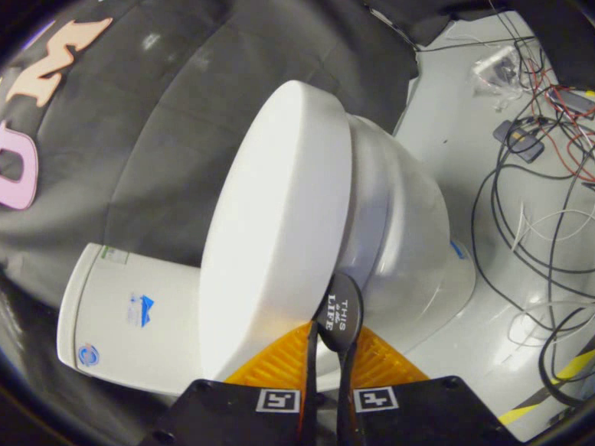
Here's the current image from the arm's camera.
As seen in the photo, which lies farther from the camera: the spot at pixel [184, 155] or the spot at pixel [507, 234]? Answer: The spot at pixel [184, 155]
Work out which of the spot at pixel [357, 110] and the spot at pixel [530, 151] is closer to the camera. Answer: The spot at pixel [530, 151]
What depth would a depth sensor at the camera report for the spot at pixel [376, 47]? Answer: Around 61.2 cm
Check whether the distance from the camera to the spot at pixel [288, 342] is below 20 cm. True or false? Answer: True
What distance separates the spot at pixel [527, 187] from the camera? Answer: Around 31.1 cm
